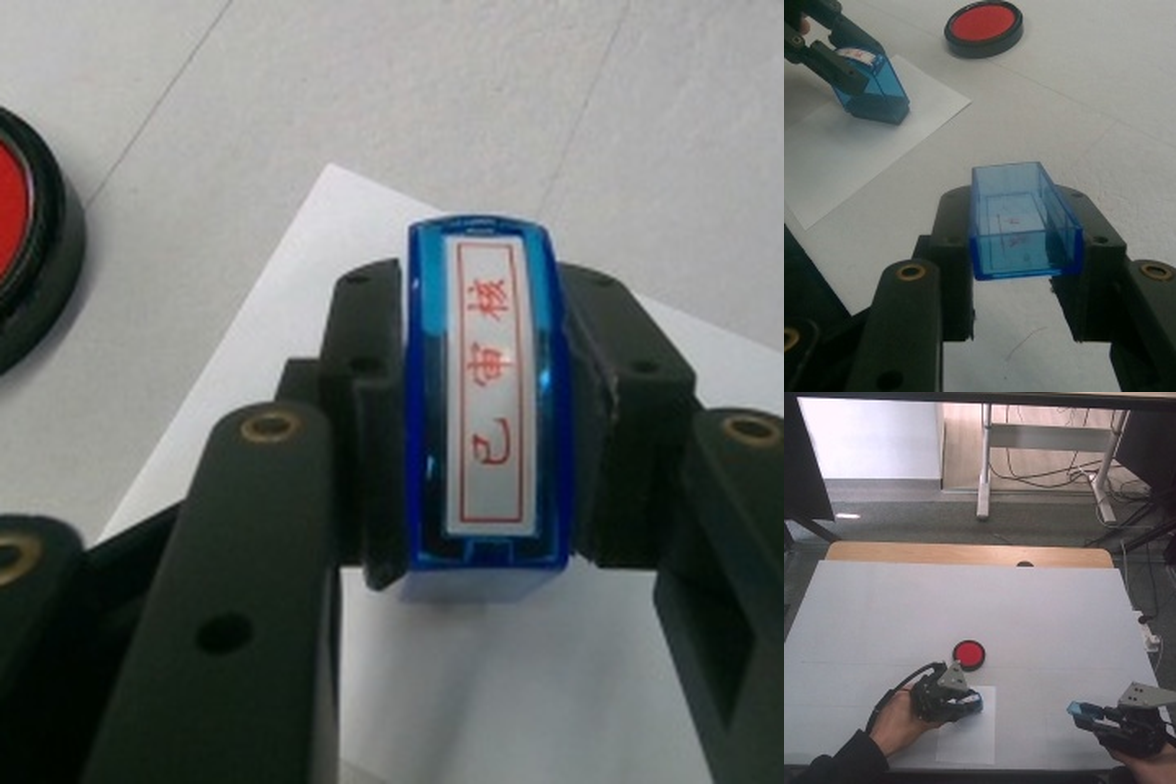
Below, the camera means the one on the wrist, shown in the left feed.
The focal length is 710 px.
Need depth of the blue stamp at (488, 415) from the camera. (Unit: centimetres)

9.0 centimetres

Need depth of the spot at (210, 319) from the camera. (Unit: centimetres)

14.7 centimetres

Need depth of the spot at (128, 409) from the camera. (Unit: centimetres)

14.1 centimetres

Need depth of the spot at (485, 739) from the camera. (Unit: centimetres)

11.9 centimetres

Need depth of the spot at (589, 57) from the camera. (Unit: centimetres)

17.0 centimetres

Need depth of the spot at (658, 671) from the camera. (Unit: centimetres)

12.3 centimetres

